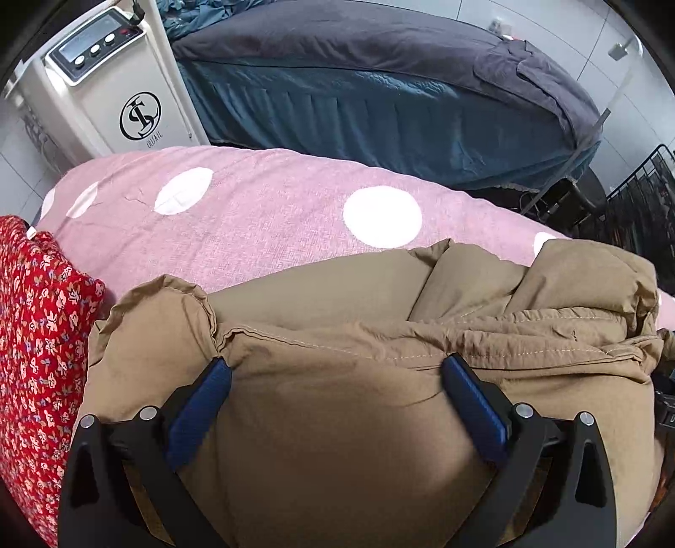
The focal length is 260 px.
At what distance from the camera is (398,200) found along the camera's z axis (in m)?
0.23

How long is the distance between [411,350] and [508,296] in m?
0.09

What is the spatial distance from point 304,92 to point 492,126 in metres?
0.58

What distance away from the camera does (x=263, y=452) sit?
99 millimetres

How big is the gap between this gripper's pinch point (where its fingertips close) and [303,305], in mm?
36

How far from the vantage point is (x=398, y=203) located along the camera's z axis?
9.08 inches

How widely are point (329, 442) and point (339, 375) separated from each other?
3.2 centimetres

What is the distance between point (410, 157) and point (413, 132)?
10.4 centimetres

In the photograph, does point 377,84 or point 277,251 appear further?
point 377,84

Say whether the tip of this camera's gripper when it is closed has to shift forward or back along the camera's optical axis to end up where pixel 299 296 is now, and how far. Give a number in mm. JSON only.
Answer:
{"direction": "forward", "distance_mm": 25}

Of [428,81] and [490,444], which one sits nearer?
[490,444]

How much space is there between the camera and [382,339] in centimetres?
12.7

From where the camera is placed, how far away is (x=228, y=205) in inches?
8.67

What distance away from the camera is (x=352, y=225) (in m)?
0.22

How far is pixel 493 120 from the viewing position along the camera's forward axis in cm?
45.2

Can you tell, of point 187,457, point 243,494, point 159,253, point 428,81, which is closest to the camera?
point 187,457

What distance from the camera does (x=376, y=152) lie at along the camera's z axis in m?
0.79

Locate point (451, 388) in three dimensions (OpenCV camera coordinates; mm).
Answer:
(51, 47, 98)

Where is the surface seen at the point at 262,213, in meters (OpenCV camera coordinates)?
(-0.065, -0.061, 0.219)

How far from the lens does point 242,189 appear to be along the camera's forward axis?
0.749 feet

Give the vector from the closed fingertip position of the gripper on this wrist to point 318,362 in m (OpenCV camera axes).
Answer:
(-0.008, 0.003, -0.014)

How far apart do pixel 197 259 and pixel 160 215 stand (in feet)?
0.26

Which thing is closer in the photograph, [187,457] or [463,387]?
[187,457]

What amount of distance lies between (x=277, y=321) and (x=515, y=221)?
26.2 centimetres

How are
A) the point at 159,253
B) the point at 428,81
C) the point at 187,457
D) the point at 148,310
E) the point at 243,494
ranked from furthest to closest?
the point at 428,81 → the point at 159,253 → the point at 148,310 → the point at 243,494 → the point at 187,457

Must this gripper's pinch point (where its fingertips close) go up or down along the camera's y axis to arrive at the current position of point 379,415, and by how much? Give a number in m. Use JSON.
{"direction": "down", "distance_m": 0.024}

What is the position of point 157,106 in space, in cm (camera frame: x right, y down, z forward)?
(-48.8, -48.0, 45.6)
